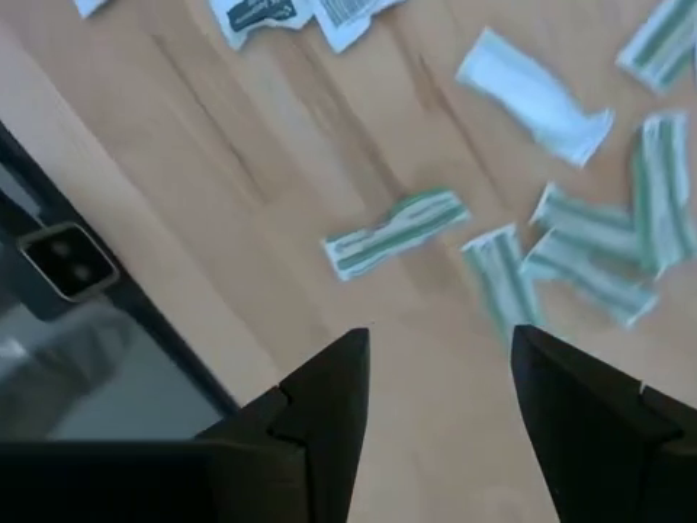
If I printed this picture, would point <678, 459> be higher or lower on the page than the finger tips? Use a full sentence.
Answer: Point <678, 459> is lower in the picture.
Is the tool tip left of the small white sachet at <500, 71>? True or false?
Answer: True.
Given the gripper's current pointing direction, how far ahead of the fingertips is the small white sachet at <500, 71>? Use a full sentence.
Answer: Depth-wise, along the approach, the small white sachet at <500, 71> lies in front of the fingers by 17.0 cm.
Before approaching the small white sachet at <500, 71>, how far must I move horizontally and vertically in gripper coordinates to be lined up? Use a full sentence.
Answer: It's 4.5 cm to the right and 6.4 cm up in the gripper's frame.
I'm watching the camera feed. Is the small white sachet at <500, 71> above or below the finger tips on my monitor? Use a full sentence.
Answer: The small white sachet at <500, 71> appears above the finger tips in the photo.
